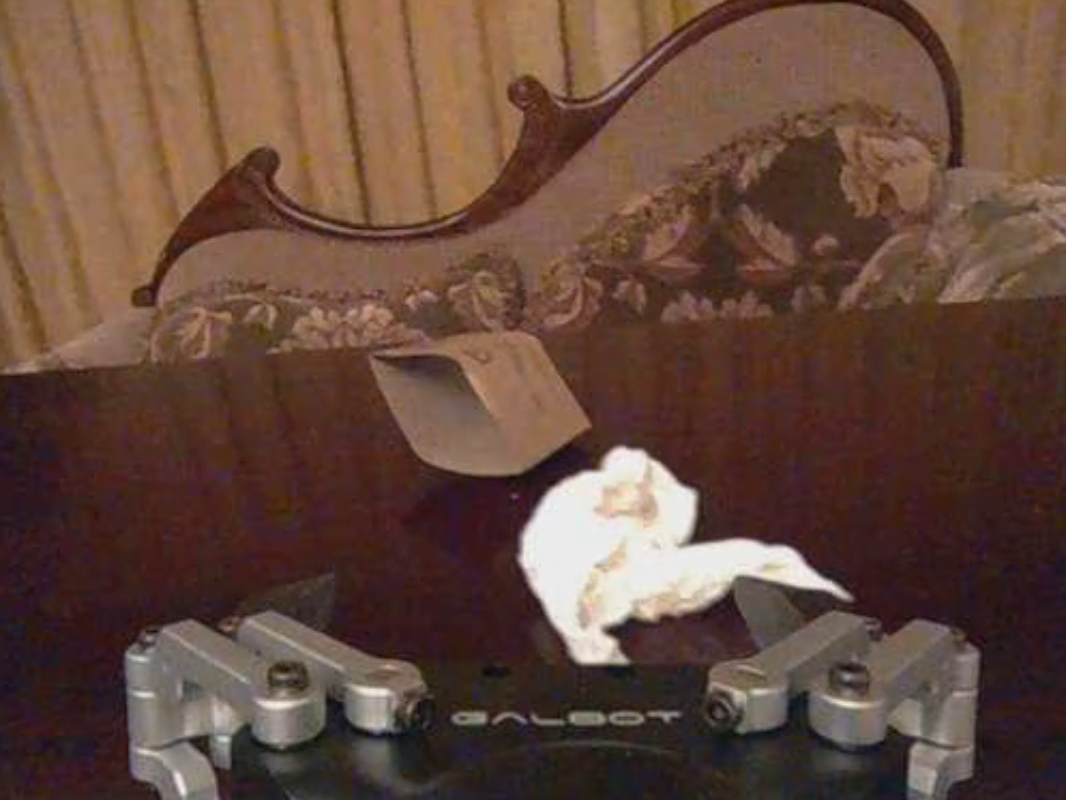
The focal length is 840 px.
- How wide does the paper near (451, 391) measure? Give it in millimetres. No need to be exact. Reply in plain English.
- From the image, the width of the paper near (451, 391) is estimated at 78 mm.
